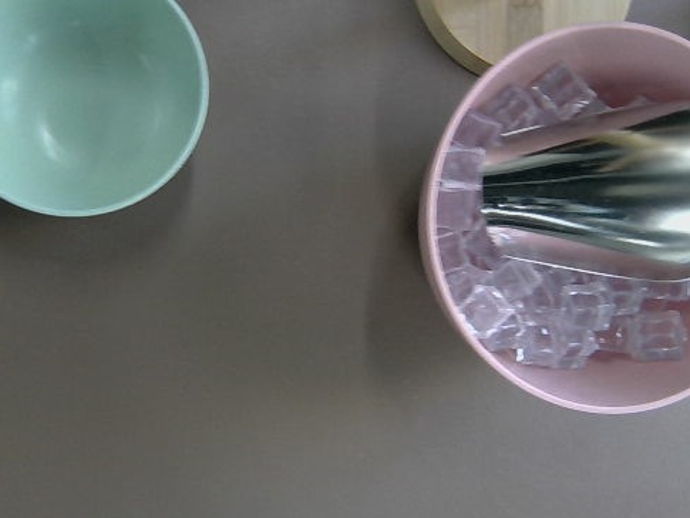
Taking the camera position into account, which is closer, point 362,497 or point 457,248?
point 457,248

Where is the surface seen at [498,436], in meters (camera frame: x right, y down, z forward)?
(0.098, 0.114, 0.427)

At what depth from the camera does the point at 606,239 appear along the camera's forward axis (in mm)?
339

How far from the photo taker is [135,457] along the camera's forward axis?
0.381 metres

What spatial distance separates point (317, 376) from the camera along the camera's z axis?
1.327 ft

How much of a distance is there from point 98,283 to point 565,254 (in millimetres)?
262

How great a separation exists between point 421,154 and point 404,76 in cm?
5.1

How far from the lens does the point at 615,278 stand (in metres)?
0.379

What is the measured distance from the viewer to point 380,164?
0.416 meters

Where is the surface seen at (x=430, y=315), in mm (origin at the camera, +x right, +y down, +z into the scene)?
(54, 36, 420)

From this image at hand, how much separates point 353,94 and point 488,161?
107 millimetres

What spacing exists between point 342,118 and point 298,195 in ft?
0.183

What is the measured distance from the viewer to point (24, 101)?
360 mm

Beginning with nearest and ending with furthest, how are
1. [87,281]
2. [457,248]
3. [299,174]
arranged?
[457,248]
[87,281]
[299,174]

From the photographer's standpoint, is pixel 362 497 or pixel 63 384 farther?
pixel 362 497

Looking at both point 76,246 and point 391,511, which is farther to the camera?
point 391,511

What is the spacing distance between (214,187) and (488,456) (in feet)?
0.796

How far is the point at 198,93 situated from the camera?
1.143 feet

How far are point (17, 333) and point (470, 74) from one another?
12.61 inches

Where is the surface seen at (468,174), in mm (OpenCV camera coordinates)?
(64, -44, 347)

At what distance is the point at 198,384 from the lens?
390mm

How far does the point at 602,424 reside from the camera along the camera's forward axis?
442 millimetres

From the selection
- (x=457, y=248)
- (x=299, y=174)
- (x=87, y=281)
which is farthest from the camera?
(x=299, y=174)
